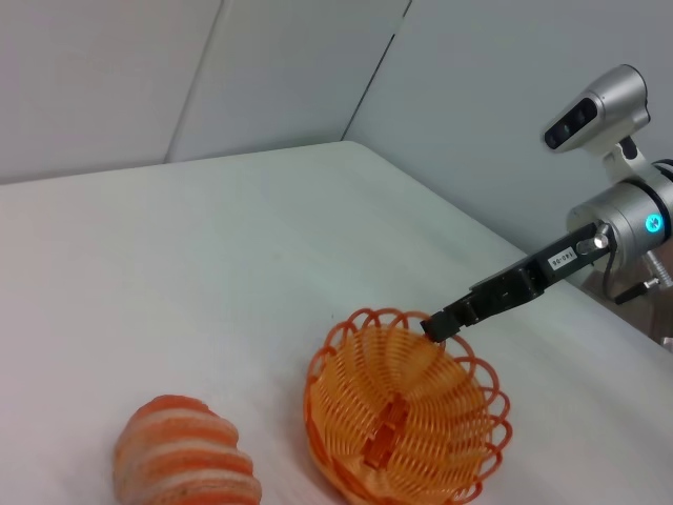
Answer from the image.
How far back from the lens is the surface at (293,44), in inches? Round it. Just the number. 26
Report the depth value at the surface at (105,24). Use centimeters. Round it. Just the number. 44
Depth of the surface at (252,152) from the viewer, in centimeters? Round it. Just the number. 72
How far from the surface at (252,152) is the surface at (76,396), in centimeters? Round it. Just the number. 43
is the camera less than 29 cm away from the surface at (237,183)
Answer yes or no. no
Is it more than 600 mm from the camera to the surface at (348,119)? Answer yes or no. yes
